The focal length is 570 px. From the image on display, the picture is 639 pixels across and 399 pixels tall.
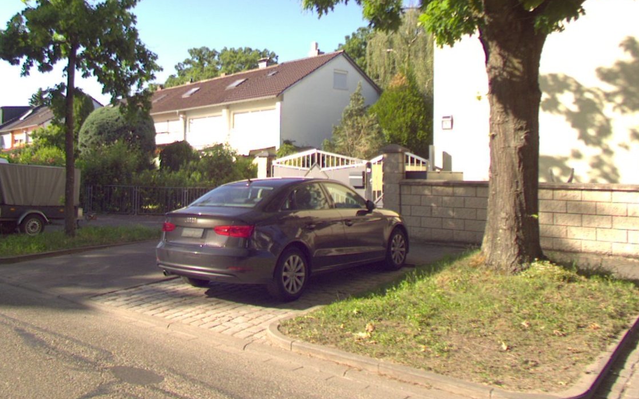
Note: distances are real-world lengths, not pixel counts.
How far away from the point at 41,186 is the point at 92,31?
4.60 m

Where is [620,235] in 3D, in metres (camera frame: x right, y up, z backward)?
(4.54, -0.50, -9.82)

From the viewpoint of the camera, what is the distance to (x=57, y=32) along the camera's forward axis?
10.4m

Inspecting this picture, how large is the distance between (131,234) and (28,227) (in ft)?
7.96

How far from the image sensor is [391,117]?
30436 millimetres

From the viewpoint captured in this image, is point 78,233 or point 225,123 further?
point 225,123

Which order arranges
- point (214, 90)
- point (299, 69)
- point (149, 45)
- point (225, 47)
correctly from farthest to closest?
point (225, 47), point (214, 90), point (299, 69), point (149, 45)

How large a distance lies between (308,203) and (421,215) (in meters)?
4.51

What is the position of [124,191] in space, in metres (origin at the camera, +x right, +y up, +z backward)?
(-6.25, 0.21, -17.64)

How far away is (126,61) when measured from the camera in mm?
11604

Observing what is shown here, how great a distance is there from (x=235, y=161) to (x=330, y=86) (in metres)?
14.7

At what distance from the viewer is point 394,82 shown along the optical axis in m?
35.0

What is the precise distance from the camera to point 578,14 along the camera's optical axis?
622 cm

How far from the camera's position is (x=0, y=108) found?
200 ft

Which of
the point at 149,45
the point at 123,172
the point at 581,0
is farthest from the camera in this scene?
the point at 123,172

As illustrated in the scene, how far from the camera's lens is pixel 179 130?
37613 millimetres

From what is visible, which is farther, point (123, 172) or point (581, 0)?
point (123, 172)

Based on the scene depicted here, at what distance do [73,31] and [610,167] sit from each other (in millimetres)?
10636

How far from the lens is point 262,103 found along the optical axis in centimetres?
3191

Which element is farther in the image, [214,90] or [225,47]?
[225,47]

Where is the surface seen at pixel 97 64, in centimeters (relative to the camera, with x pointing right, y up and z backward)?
(-451, 267, -1098)

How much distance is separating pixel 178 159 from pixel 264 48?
1908 inches

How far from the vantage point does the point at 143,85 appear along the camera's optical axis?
1181 centimetres
